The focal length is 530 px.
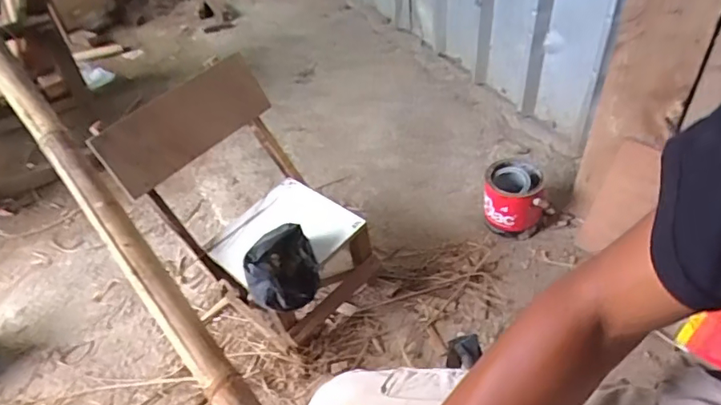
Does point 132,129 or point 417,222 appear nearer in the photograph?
point 132,129

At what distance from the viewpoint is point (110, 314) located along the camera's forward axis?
138.4 centimetres

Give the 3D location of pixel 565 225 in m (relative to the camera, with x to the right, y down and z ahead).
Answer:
(0.555, 0.062, 1.440)

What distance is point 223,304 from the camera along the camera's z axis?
1.34 metres

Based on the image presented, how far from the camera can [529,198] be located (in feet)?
4.35

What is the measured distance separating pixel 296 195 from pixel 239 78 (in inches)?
12.14

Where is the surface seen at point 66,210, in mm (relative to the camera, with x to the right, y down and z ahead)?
(-915, 24, 1652)

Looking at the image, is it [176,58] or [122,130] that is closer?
[122,130]

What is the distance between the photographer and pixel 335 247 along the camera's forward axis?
3.983 ft

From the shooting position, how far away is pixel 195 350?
0.99m

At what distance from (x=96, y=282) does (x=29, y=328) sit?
7.41 inches

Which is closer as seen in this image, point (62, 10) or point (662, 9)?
point (662, 9)

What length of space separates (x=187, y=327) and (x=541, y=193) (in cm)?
94.6

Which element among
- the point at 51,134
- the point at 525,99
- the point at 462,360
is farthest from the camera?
the point at 525,99

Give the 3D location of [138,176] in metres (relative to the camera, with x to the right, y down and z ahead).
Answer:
(-0.471, -0.055, 1.126)

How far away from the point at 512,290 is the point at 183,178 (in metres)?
1.04

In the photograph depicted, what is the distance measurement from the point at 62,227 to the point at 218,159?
1.655 ft

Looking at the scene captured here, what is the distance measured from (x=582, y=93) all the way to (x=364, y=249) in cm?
84.7

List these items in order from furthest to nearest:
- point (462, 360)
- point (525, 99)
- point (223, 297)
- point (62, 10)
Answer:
point (62, 10), point (525, 99), point (223, 297), point (462, 360)

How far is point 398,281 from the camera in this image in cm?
134.4

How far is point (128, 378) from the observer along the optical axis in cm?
123.0

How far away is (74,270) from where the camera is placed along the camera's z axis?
149.2cm

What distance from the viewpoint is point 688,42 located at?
109.4cm
